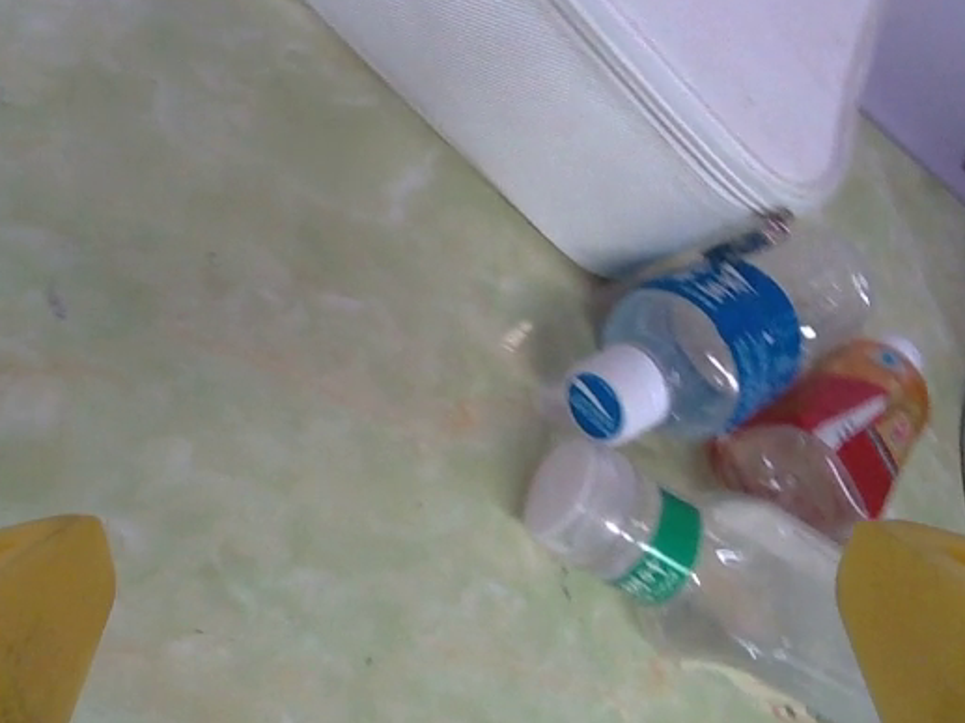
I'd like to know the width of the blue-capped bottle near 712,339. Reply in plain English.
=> About 2 in.
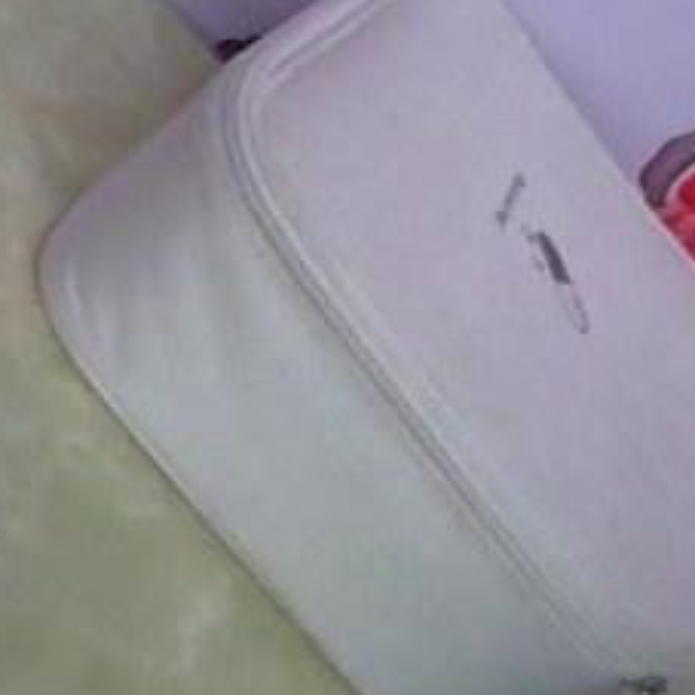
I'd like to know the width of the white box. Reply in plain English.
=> About 8 in.
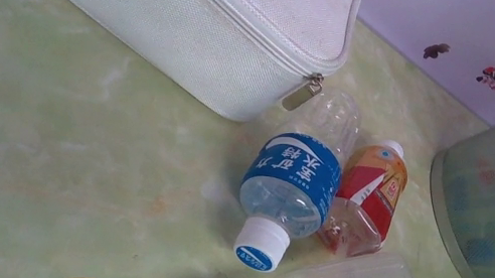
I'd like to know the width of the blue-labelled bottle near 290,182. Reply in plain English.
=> About 2 in.
